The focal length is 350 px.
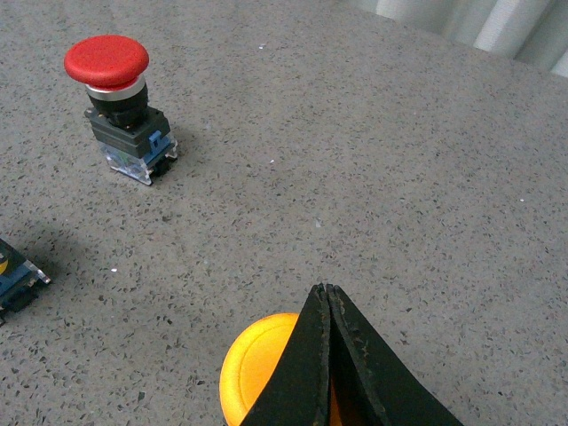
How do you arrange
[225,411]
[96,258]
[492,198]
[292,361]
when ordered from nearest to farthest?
[292,361] < [225,411] < [96,258] < [492,198]

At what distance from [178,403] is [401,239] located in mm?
153

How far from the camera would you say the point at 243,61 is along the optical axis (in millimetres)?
316

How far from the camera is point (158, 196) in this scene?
0.737 feet

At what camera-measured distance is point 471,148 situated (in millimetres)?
273

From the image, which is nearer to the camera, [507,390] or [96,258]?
[507,390]

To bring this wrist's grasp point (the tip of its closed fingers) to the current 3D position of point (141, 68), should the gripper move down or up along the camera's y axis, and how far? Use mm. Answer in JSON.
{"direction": "up", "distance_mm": 96}

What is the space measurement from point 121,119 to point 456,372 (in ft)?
0.713

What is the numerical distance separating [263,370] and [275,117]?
8.54 inches

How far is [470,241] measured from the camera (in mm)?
223

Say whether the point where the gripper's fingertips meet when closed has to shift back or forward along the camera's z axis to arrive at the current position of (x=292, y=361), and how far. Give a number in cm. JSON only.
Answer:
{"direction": "back", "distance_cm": 3.1}

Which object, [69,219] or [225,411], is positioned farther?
[69,219]

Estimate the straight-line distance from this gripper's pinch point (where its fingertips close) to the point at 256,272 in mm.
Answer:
104

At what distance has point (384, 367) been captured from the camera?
0.222ft

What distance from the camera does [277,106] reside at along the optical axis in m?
0.284

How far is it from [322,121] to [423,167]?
0.276 ft

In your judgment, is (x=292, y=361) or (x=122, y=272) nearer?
(x=292, y=361)

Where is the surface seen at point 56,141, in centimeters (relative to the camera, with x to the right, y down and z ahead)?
(-15.9, -5.3, 24.5)

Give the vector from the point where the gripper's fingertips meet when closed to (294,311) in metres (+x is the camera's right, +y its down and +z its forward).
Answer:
(-0.003, 0.028, 0.089)

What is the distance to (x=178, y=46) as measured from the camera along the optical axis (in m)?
0.323

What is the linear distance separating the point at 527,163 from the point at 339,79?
0.542 feet

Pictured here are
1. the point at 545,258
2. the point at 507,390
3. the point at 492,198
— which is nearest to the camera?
the point at 507,390

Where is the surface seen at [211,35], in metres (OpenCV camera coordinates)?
(-0.070, -0.174, 0.337)

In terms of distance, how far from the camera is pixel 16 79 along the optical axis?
0.916 feet

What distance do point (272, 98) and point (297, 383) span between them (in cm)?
26.0

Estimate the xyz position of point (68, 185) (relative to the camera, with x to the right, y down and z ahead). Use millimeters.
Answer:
(-138, -21, 224)

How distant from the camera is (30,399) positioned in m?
0.157
